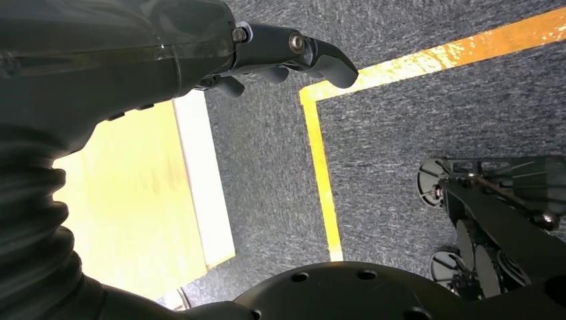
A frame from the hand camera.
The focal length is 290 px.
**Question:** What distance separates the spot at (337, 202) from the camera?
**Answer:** 60.3 centimetres.

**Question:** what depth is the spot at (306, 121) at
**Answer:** 61.9 centimetres.

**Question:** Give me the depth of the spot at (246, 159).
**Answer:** 78.3 centimetres.

